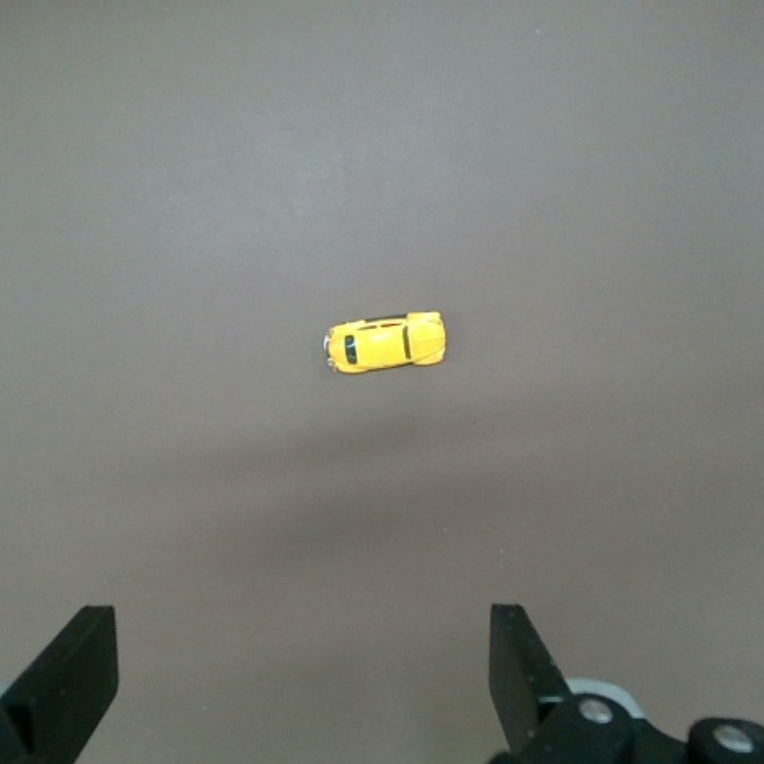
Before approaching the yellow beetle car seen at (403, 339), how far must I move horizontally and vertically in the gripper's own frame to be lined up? right by 2.4 inches / up by 2.4 inches
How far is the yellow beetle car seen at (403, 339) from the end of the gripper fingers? 16.2 inches
